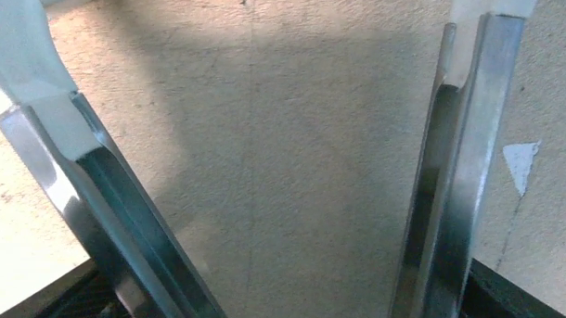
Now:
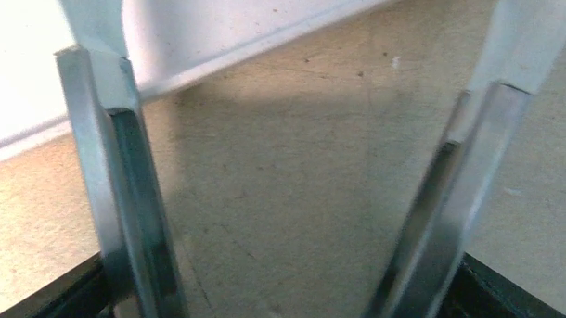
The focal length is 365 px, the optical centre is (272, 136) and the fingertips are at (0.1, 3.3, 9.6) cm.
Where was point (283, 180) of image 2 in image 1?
[164, 118]
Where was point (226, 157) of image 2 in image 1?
[104, 94]
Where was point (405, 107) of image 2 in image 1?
[291, 38]
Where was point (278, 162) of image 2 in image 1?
[157, 99]
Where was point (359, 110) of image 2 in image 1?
[242, 43]
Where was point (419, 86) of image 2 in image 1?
[307, 15]
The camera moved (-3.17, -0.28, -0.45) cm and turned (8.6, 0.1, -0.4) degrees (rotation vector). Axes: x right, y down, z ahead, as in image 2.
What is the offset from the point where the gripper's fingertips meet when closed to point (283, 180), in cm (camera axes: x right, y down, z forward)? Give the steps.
Match in image 1: (164, 118)
Lens distortion: small
Corrected for the turn = (164, 118) rotated by (-8.6, -0.1, 0.4) degrees = (163, 172)
Disparity in x = 163 - 283 = -120 px
Pixels from centre = 163 - 272 = -109 px
Depth = (focal length × move right - pixels from centre × move ahead) / disparity = (365 × (-3.17) - (-109) × (-0.45)) / (-120) = (-1157.05 - 49.05) / (-120) = -1206.1 / (-120) = 10.1 cm
Right of the camera = (x - centre x) × depth / focal length = (283 - 272) × 10.1 / 365 = 0.3 cm
Down from the camera = (y - centre y) × depth / focal length = (180 - 136) × 10.1 / 365 = 1.2 cm
From the fingertips = (right, down, depth) - fingertips = (0.3, 1.2, 10.1) - (0.1, 3.3, 9.6) = (0.2, -2.1, 0.5) cm
Would the fingertips close on that exact spot? maybe
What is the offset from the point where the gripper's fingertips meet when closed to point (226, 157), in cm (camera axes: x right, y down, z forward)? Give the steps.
Match in image 1: (104, 94)
Lens distortion: small
Corrected for the turn = (104, 94) rotated by (-8.6, -0.1, 0.4) degrees = (104, 148)
Disparity in x = 104 - 226 = -122 px
Pixels from centre = 104 - 272 = -168 px
Depth = (focal length × move right - pixels from centre × move ahead) / disparity = (365 × (-3.17) - (-168) × (-0.45)) / (-122) = (-1157.05 - 75.6) / (-122) = -1232.65 / (-122) = 10.1 cm
Right of the camera = (x - centre x) × depth / focal length = (226 - 272) × 10.1 / 365 = -1.3 cm
Down from the camera = (y - centre y) × depth / focal length = (157 - 136) × 10.1 / 365 = 0.6 cm
From the fingertips = (right, down, depth) - fingertips = (-1.3, 0.6, 10.1) - (0.1, 3.3, 9.6) = (-1.4, -2.7, 0.5) cm
Would the fingertips close on that exact spot? no
